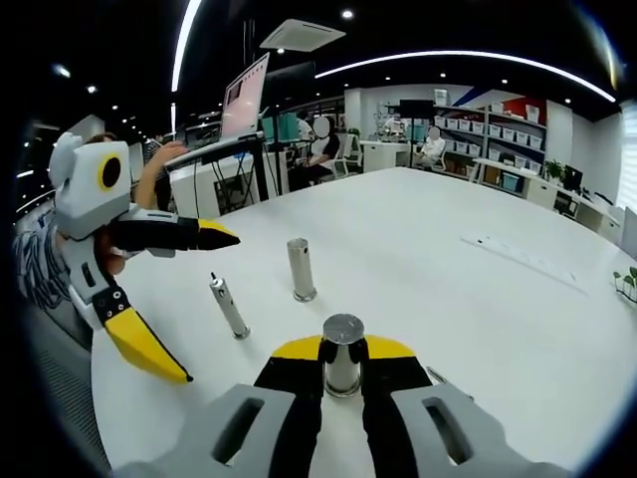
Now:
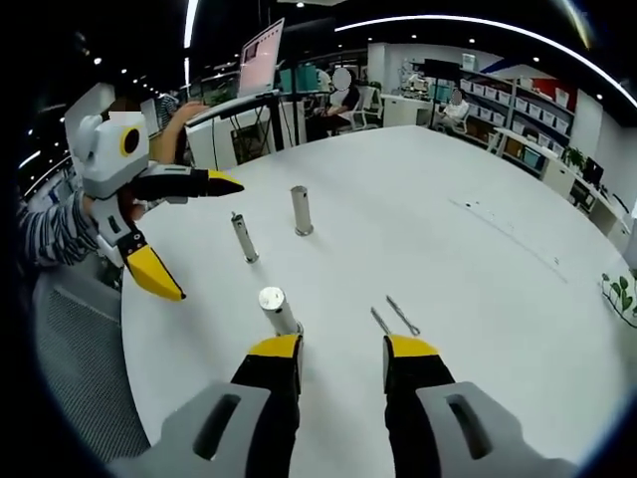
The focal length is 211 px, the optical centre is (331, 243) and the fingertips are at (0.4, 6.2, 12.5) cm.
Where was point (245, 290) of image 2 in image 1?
[236, 370]
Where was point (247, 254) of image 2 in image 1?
[234, 328]
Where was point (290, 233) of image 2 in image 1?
[287, 298]
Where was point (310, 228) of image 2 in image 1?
[312, 292]
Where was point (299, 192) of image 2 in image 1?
[298, 247]
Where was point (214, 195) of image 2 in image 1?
[205, 249]
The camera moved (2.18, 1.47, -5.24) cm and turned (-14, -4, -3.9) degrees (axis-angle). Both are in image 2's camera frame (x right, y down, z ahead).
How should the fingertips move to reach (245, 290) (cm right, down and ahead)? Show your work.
Same point in image 1: (236, 370)
Lens distortion: too large to triangulate
Estimated depth ≈ 21.6 cm
Right of the camera ≈ -9.6 cm
Down from the camera ≈ 5.2 cm
Offset = (right, down, depth) - fingertips = (-9.6, 5.2, 21.6) - (0.4, 6.2, 12.5) = (-10.0, -1.0, 9.1) cm
Is that point where the fingertips would close? no
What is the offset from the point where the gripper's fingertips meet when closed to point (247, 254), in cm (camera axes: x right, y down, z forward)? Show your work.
Same point in image 1: (234, 328)
Lens distortion: too large to triangulate
Estimated depth ≈ 23.9 cm
Right of the camera ≈ -10.2 cm
Down from the camera ≈ 1.3 cm
Offset = (right, down, depth) - fingertips = (-10.2, 1.3, 23.9) - (0.4, 6.2, 12.5) = (-10.6, -4.9, 11.4) cm
Is that point where the fingertips would close? no
